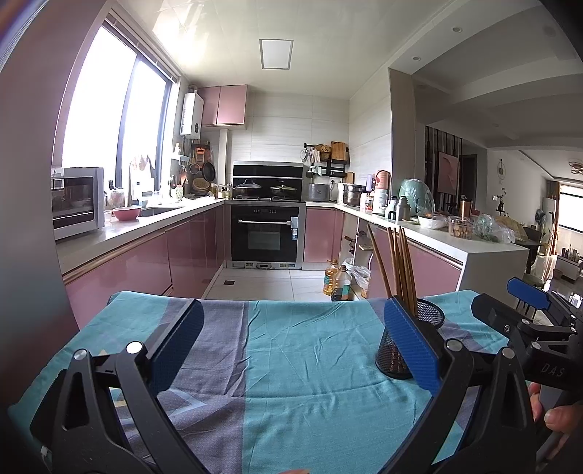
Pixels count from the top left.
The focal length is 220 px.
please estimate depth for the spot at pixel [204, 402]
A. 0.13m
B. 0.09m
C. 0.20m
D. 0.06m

C.

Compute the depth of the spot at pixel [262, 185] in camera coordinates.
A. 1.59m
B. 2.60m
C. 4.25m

B.

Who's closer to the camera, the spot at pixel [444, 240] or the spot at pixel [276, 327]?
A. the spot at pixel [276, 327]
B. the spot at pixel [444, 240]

A.

